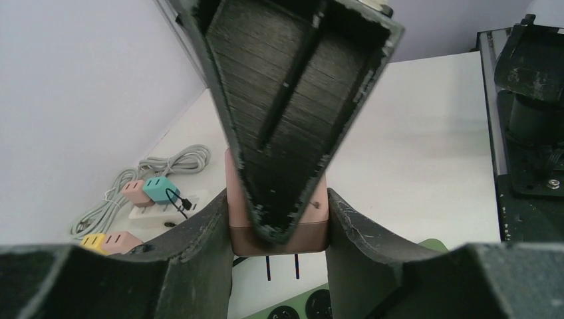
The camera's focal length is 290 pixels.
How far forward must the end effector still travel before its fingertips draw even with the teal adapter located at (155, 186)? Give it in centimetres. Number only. 18.3
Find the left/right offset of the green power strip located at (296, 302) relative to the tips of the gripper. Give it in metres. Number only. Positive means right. 0.016
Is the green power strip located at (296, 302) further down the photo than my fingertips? yes
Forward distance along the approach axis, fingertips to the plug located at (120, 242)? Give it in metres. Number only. 0.083
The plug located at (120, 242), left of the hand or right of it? left
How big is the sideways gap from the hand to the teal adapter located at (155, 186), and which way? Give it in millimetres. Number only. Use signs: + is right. -207
